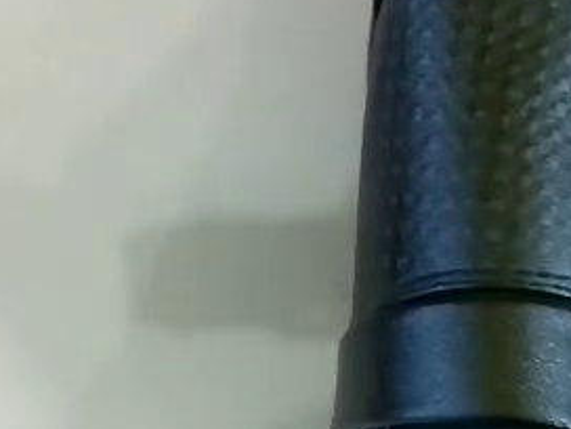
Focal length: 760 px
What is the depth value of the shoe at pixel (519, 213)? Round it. about 0.14 m
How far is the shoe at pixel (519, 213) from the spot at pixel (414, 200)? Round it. about 0.02 m
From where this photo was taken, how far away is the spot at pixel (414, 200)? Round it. about 0.15 m
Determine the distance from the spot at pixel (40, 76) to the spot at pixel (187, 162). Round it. about 0.05 m
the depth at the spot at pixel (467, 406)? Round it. about 0.13 m
